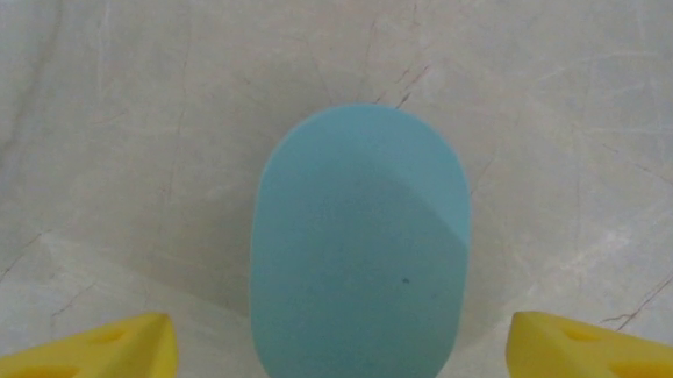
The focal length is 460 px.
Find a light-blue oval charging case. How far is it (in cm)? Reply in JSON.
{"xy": [362, 255], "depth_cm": 8.4}
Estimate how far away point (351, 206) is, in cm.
8.3
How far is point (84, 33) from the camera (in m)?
0.099
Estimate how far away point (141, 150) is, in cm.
10.2
